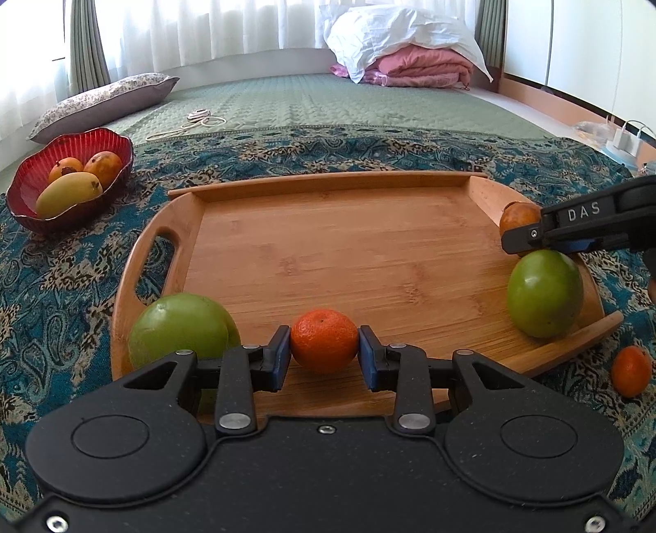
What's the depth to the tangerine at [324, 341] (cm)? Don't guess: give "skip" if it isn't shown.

13.3 centimeters

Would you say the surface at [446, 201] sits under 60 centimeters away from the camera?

yes

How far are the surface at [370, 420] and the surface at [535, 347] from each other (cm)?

17.1 centimeters

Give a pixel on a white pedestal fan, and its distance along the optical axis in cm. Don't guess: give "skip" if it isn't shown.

skip

